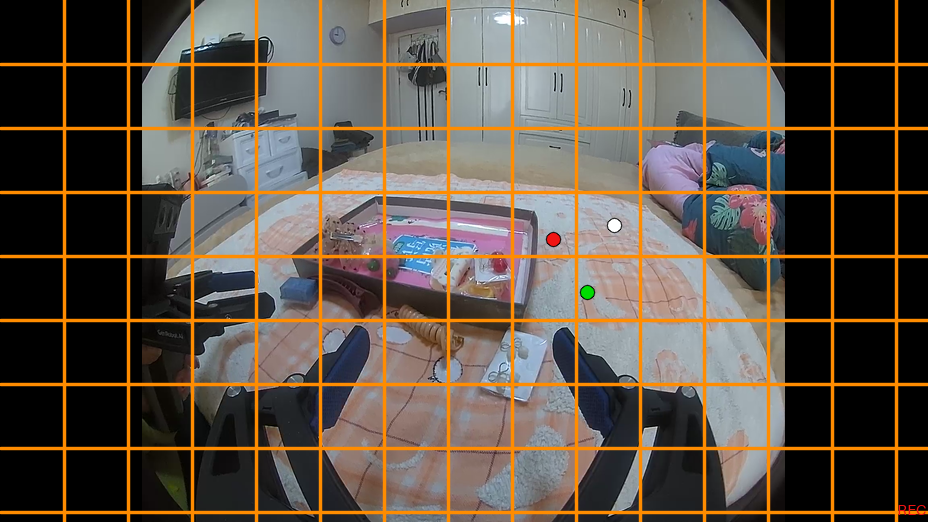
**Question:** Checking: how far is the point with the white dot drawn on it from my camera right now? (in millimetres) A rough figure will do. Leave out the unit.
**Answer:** 423

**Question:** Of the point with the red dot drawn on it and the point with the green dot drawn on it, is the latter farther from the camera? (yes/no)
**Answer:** No.

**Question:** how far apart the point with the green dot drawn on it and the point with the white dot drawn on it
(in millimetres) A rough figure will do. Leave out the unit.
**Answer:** 249

